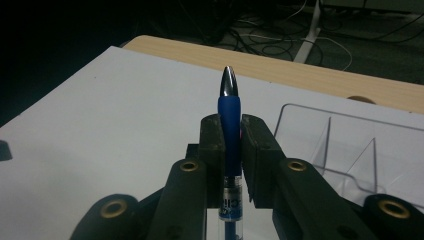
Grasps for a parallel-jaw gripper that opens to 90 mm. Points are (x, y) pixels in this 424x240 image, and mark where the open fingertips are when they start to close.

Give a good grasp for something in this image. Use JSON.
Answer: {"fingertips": [[331, 110], [345, 168]]}

